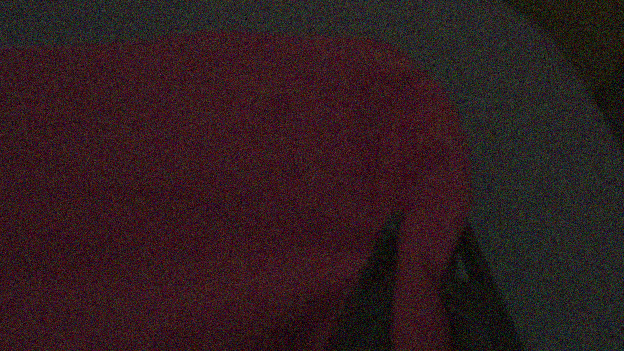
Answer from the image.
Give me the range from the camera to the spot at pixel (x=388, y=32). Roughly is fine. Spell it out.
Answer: Eleven inches
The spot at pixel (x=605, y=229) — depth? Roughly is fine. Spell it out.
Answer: Eight inches
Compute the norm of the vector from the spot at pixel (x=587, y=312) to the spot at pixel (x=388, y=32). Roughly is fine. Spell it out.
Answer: Seven inches
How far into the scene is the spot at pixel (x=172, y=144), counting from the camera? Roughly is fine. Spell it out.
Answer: Six inches
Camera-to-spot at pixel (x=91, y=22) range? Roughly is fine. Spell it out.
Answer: Nine inches
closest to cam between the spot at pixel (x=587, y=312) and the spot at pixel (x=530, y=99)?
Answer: The spot at pixel (x=587, y=312)
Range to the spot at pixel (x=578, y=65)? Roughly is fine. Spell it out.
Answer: Eighteen inches
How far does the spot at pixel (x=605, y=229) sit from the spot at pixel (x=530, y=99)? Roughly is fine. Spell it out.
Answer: Four inches
